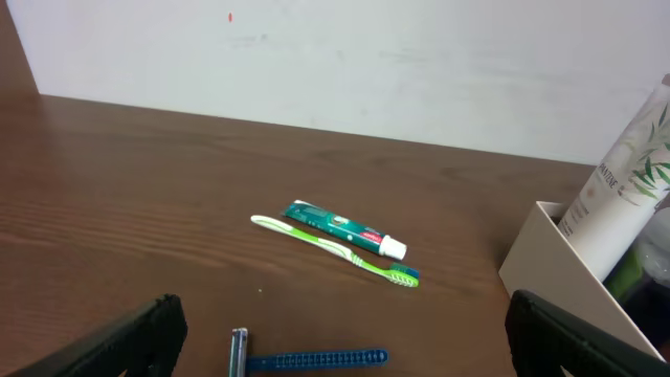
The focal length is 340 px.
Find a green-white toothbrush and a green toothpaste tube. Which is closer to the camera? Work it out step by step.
Green-white toothbrush: at (401, 275), depth ≈ 32.3 cm
Green toothpaste tube: at (352, 231), depth ≈ 35.6 cm
Comparison: 32.3 < 35.6
Closer to the camera: green-white toothbrush
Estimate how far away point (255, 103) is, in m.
0.60
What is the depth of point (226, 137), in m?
0.55
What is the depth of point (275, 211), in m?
0.40
